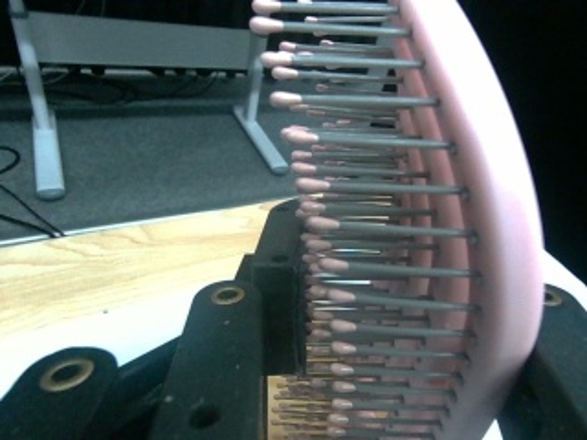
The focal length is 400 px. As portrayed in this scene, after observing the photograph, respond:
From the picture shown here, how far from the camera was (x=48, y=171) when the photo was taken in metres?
1.260

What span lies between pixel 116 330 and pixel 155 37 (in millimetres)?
1413

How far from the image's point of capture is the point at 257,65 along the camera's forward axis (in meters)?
1.591

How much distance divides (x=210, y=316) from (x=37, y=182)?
1.372 meters

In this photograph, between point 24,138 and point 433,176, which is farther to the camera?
point 24,138

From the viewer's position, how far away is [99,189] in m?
1.303

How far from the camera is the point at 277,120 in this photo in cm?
190.3

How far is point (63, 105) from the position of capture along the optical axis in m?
1.621

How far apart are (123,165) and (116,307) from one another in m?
1.245

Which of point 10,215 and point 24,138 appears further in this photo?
point 24,138

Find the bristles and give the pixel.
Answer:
[367, 228]

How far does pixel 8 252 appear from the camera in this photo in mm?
306

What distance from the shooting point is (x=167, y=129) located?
64.65 inches

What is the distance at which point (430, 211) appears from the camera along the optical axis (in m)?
0.065

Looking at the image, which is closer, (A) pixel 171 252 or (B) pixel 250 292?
(B) pixel 250 292

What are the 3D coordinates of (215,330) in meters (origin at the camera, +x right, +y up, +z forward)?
(-0.012, -0.018, 0.065)

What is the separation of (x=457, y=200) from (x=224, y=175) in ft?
4.800

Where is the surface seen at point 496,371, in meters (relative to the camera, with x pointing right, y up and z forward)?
(0.033, -0.024, 0.061)
